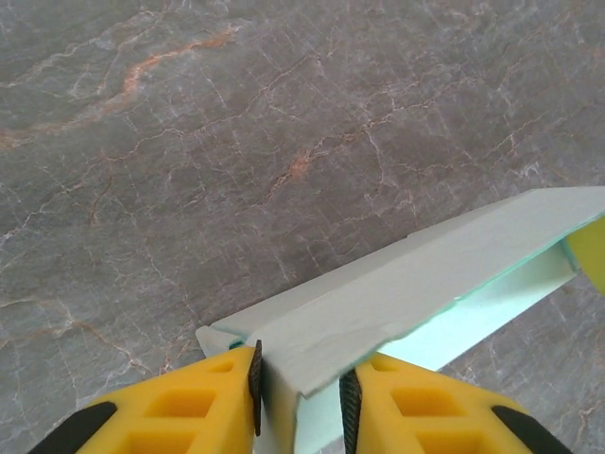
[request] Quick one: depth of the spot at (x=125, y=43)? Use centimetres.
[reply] Roughly 22.5 cm from the viewpoint.
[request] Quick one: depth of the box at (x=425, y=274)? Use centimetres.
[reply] Roughly 11.6 cm from the viewpoint.
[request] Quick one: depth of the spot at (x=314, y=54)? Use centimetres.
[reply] Roughly 26.7 cm from the viewpoint.
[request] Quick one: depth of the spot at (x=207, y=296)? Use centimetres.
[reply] Roughly 20.9 cm from the viewpoint.
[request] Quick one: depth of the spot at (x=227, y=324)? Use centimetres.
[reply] Roughly 19.0 cm from the viewpoint.
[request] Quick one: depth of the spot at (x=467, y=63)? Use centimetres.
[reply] Roughly 31.7 cm from the viewpoint.
